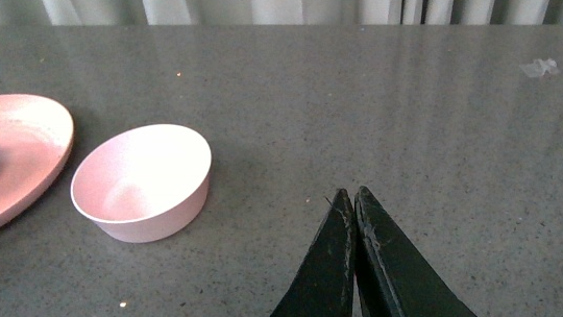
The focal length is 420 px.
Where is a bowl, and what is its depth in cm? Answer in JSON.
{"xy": [142, 185], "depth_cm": 40.3}
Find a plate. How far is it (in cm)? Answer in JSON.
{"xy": [28, 126], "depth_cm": 47.5}
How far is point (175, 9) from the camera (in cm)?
71.8
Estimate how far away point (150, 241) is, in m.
0.352
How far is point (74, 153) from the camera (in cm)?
44.6
